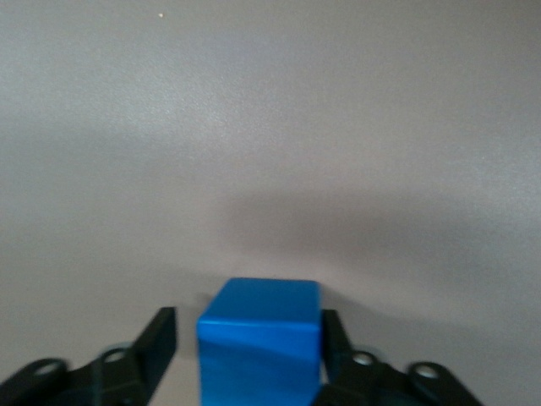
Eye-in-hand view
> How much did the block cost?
Can't tell from the photo.
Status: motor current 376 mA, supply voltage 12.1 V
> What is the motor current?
The motor current is 376 mA.
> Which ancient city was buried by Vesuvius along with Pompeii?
Herculaneum was also buried when Vesuvius erupted in AD 79.
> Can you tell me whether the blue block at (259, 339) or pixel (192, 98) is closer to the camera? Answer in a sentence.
For the blue block at (259, 339) versus pixel (192, 98), closer to the camera is the blue block at (259, 339).
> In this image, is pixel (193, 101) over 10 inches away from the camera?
No.
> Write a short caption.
A blue block sits by the black jaws of a gripper above a plain grey surface.
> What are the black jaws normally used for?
They are normally used for gripping and holding objects.
